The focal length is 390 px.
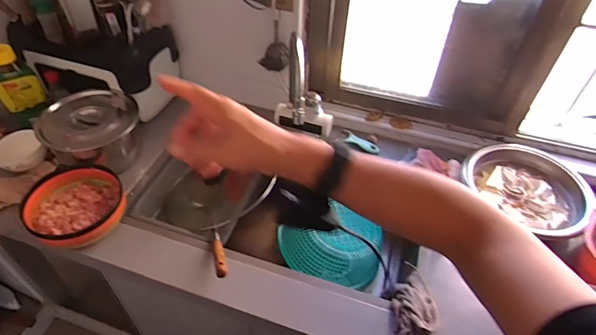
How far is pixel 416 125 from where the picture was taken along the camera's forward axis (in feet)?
3.57

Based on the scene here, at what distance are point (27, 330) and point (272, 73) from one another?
1.26 m

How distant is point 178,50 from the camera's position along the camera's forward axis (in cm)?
112.2

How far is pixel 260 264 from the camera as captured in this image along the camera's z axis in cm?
81.5

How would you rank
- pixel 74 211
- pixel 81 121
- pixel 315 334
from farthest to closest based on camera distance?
pixel 81 121 → pixel 74 211 → pixel 315 334

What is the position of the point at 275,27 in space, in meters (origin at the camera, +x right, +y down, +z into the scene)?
(-0.055, -0.343, 0.959)

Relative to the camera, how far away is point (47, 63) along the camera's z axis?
102.5 cm

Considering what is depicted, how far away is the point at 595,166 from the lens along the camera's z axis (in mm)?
967

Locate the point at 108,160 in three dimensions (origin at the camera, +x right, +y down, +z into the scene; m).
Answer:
(-0.472, -0.016, 0.961)

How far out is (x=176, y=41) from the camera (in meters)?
1.11

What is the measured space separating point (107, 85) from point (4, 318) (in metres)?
0.98

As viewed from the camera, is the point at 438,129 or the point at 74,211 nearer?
the point at 74,211

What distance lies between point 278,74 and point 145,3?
360mm

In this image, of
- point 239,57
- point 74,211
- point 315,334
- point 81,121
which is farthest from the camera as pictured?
point 239,57

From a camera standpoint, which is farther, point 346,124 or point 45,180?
point 346,124

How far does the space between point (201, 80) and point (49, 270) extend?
941 millimetres

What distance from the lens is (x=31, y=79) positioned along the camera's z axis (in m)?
0.97

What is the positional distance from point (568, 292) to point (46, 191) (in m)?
0.96

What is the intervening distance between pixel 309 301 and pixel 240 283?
14.1 centimetres

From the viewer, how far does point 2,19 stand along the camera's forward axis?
3.239ft

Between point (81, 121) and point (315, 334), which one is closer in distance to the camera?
point (315, 334)

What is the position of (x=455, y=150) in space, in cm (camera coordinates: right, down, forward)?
(42.9, -4.6, 106.7)

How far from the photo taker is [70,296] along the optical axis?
147.8 centimetres
